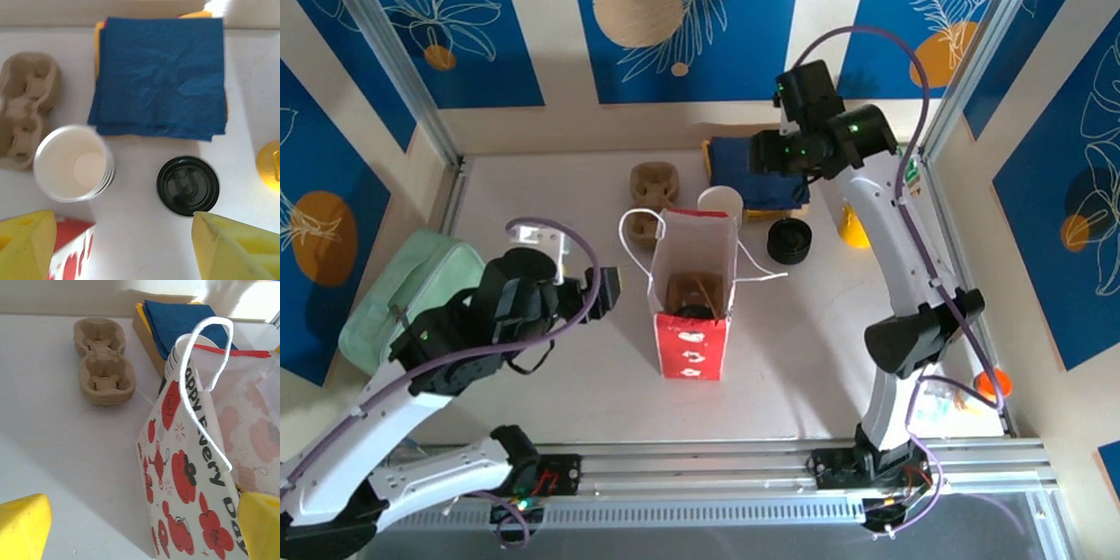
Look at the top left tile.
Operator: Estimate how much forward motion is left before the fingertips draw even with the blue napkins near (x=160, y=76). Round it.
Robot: 32 centimeters.
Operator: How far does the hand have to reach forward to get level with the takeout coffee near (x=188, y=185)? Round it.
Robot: 21 centimeters.
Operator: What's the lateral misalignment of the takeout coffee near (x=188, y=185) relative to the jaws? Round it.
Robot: 10 centimeters right.
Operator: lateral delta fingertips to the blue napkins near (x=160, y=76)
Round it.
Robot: 6 centimeters right.
